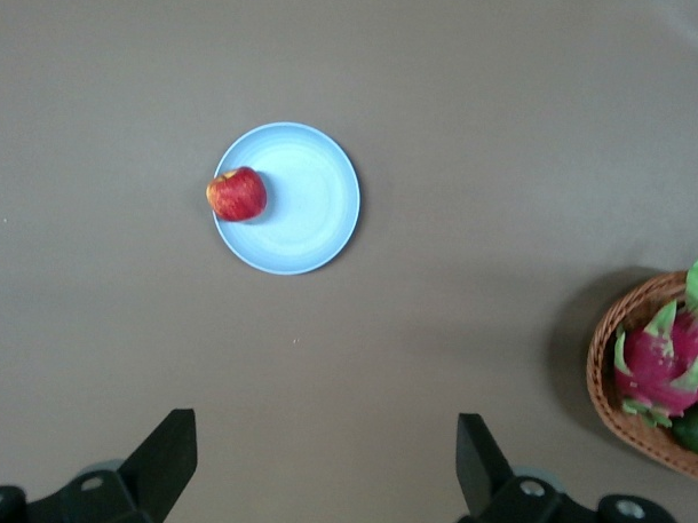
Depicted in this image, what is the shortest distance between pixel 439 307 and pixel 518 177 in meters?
0.205

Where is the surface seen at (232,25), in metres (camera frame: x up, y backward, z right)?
(0.313, -0.594, -0.154)

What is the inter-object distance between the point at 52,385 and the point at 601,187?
0.839 meters

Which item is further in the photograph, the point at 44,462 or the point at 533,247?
the point at 44,462

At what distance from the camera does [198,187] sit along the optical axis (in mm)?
619

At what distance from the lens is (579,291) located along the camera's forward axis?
1.985 feet

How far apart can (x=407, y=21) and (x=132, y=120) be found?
396 mm

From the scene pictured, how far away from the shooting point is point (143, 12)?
59.9 cm

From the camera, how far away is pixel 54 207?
634mm

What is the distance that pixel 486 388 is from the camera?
627 mm

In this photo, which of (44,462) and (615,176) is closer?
(615,176)

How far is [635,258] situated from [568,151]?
17.3 cm

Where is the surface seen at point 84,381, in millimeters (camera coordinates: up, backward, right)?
(-180, -659, -396)

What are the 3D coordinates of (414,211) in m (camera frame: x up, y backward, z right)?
(0.068, -0.607, 0.090)

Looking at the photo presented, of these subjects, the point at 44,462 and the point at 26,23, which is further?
the point at 44,462

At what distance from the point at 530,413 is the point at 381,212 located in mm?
360

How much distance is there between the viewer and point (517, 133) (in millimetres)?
588

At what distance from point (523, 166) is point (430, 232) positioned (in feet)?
0.496

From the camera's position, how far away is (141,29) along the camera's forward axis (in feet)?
1.973

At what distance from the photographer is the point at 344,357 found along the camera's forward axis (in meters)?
0.633

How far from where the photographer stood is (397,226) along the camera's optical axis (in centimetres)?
61.0
